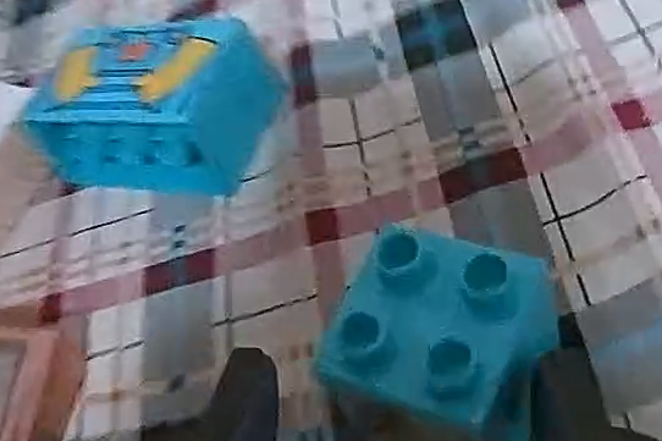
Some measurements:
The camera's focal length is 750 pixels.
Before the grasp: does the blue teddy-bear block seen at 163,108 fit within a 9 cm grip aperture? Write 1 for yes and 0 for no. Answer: 1
